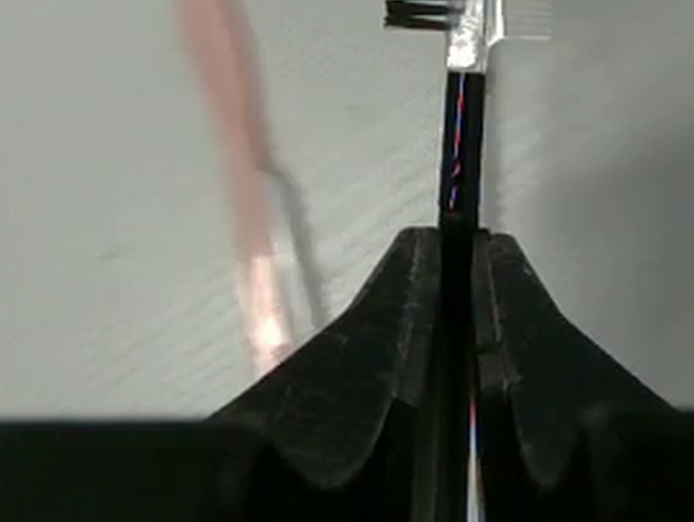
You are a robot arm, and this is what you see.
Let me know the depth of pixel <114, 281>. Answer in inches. 9.9 inches.
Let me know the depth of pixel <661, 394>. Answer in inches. 3.3 inches.
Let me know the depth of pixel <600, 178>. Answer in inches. 8.5 inches.
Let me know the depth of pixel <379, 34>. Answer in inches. 8.9 inches.
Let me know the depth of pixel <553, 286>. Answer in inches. 8.7 inches.
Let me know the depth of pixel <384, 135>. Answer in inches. 9.0 inches.
